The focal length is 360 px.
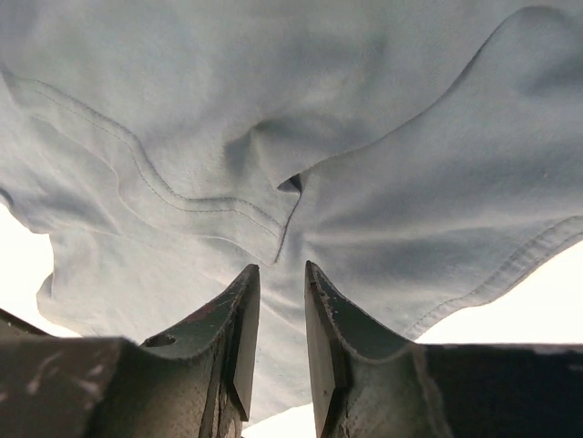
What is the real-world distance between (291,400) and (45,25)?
256mm

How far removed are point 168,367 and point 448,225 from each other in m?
0.127

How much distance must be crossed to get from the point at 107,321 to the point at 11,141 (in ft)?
0.478

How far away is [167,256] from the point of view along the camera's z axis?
0.702 ft

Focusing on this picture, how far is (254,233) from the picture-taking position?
0.594 feet

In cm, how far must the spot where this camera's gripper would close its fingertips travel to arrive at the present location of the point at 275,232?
3.1

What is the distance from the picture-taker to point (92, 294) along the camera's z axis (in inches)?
10.49

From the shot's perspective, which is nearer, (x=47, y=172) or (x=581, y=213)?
(x=581, y=213)

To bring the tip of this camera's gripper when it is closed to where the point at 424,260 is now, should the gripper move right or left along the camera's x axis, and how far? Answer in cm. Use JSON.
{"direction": "right", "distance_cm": 6.1}

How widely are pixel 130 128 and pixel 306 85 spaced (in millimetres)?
94

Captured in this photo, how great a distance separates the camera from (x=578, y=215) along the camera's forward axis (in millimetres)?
123

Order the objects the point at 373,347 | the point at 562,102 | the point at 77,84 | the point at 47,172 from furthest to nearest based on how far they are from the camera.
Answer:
the point at 47,172 → the point at 77,84 → the point at 562,102 → the point at 373,347

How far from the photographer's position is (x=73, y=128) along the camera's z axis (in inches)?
7.49

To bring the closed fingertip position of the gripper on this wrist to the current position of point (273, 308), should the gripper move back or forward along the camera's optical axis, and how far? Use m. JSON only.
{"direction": "forward", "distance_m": 0.054}

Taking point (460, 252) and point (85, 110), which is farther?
point (85, 110)

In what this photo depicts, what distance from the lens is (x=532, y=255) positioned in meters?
0.137

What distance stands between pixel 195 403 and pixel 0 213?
293mm

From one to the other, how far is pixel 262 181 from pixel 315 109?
1.63 inches

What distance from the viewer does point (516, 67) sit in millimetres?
110

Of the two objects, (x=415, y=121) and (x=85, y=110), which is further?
(x=85, y=110)

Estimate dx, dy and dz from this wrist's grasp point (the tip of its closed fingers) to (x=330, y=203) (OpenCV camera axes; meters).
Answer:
(0.021, -0.028, 0.008)

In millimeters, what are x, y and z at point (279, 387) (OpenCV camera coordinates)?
(-8, 112, 241)

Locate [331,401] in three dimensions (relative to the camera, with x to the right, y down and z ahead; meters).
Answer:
(0.008, 0.038, 0.075)

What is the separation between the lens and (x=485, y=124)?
12.0 cm

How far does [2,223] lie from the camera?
0.269m

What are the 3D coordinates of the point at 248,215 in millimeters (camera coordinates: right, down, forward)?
(-21, -3, 177)

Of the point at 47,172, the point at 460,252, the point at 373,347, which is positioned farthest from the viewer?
the point at 47,172
